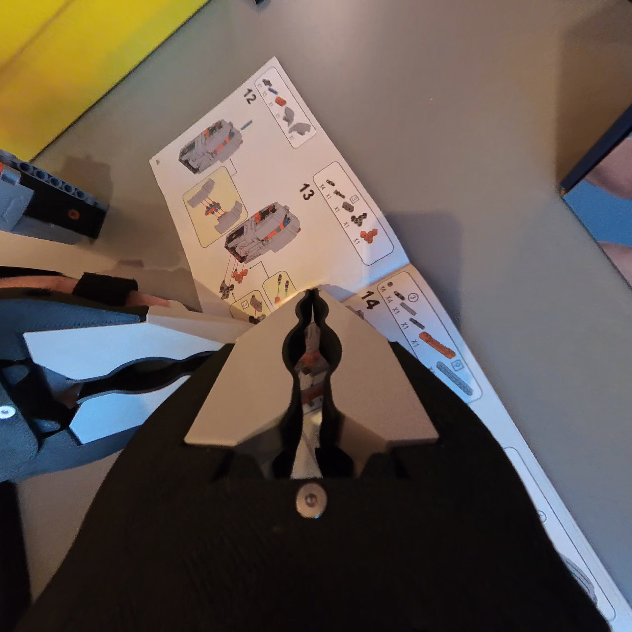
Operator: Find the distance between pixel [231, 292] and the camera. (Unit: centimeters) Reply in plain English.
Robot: Pixel [231, 292] sits 17.7 centimeters from the camera.
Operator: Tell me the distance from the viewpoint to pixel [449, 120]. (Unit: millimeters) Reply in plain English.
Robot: In camera coordinates, pixel [449, 120] has a depth of 154 millimeters.
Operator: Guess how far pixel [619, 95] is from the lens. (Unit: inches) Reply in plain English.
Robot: The distance from the camera to pixel [619, 95] is 5.2 inches.
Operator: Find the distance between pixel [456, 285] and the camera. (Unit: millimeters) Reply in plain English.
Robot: The camera is separated from pixel [456, 285] by 142 millimeters.
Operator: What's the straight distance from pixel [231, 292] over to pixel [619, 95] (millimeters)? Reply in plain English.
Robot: Measured in 3D, the distance from pixel [231, 292] to pixel [619, 95] is 232 millimeters.
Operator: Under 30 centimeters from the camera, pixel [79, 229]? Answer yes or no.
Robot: yes
